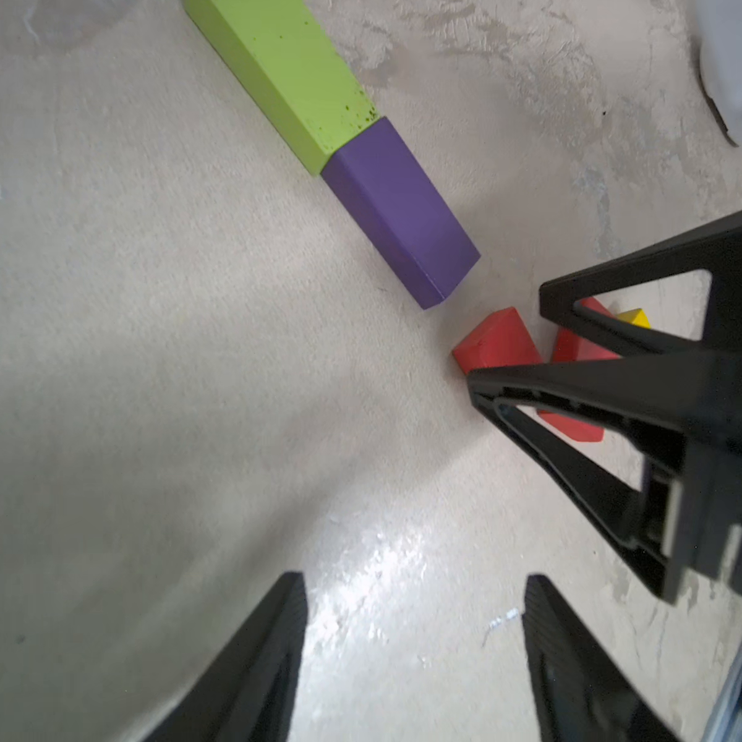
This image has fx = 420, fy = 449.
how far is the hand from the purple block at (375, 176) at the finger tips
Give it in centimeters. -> 12.2cm.
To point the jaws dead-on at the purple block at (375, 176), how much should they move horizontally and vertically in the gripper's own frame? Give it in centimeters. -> 1.6cm to the left, 7.6cm up.
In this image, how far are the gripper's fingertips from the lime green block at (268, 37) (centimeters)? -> 15.8cm.
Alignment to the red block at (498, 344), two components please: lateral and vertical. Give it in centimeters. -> 3.0cm to the right, 1.9cm up.
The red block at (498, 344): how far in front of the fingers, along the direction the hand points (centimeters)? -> 8.9cm.
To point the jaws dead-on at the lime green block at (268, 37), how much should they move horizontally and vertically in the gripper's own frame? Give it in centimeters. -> 4.9cm to the left, 11.4cm up.
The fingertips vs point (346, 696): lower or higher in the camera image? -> Higher.
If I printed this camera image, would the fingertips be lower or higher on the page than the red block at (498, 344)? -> Lower.
